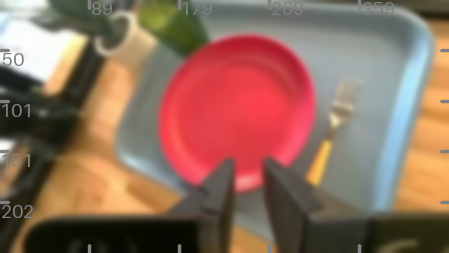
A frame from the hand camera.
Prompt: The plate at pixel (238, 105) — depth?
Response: 0.376 m

